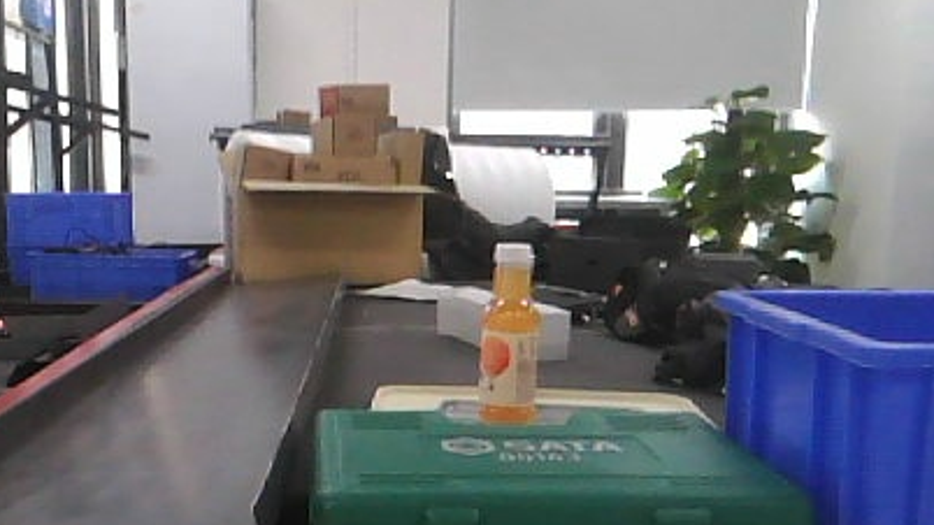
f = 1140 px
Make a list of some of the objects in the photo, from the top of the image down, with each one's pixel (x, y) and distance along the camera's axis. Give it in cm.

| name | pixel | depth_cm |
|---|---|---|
| cardboard box | [349, 133] | 276.8 |
| cardboard box | [266, 163] | 275.5 |
| cardboard box | [358, 170] | 275.4 |
| cardboard box | [354, 233] | 273.6 |
| orange juice bottle | [512, 324] | 122.4 |

